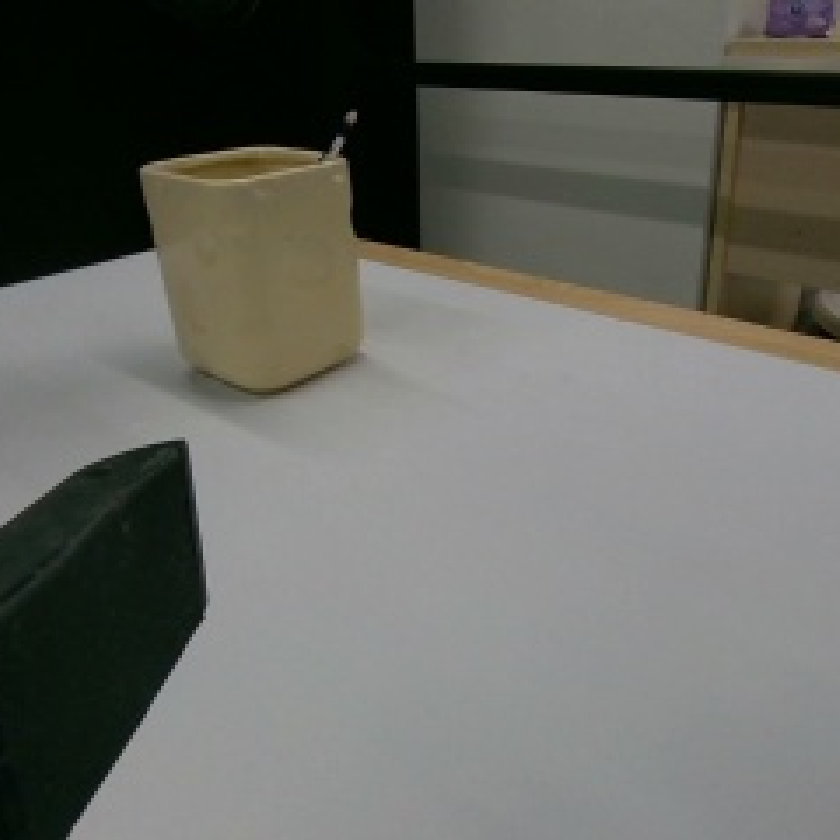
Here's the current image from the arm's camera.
### Give me the depth of the cup. [centimetres] Leave out the unit.
36

### Find the true width of the cup. [centimetres] Leave out the unit.
10

